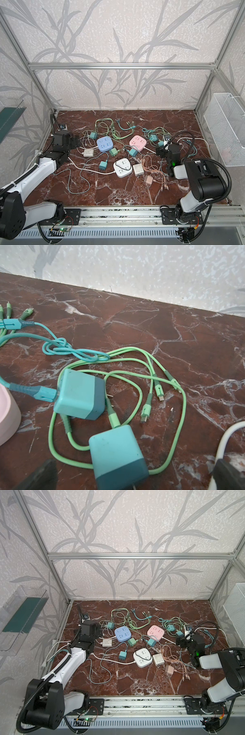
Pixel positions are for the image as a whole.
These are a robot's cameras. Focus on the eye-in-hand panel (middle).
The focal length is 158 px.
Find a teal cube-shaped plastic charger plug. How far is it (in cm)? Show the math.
Position in the image: (118, 460)
Endpoints: (93, 469), (141, 452)
Size in pixels = √((141 - 93)² + (469 - 452)²) = 51 px
Actual size ≈ 4.0 cm
Depth = focal length · actual size / size in pixels = 158 · 4.0 / 51 = 12.4 cm
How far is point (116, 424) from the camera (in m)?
0.161
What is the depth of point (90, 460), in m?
0.153
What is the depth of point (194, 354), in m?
0.276
